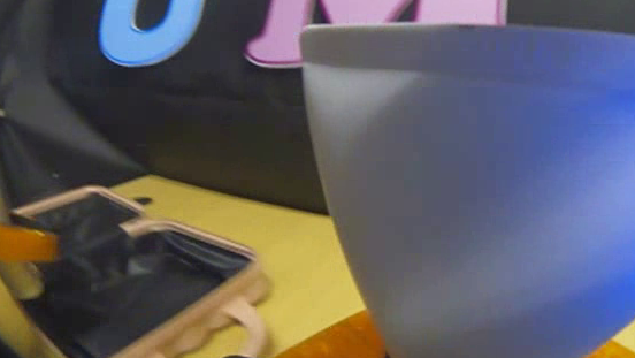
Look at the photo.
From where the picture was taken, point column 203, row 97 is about 58.9 cm away.
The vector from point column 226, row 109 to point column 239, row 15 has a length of 17.9 cm.
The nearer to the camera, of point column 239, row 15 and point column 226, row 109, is point column 239, row 15.
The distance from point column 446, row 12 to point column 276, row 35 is 24.6 cm.
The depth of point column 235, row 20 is 49.3 cm.
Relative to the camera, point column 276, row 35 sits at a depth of 47.2 cm.
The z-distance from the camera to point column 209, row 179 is 67.8 cm.
